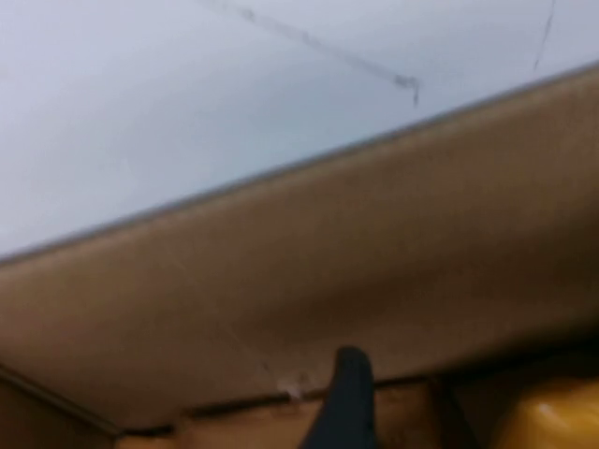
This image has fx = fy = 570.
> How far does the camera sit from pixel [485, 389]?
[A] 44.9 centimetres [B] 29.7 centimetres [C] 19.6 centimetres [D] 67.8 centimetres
[B]
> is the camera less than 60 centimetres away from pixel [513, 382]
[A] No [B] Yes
[B]
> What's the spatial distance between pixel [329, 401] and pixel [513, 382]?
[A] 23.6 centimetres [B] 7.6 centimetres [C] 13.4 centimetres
[A]
